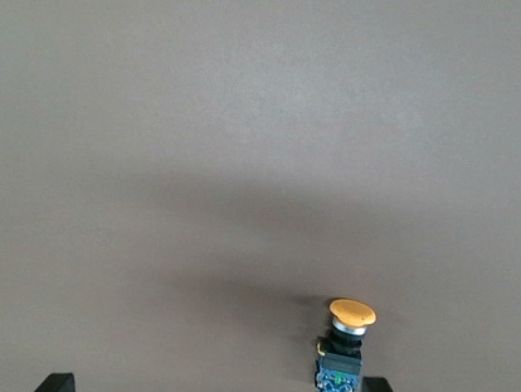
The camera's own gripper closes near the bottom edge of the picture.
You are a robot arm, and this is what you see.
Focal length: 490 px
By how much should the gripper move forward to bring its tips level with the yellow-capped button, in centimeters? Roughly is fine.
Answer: 24 cm
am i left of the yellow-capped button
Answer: Yes
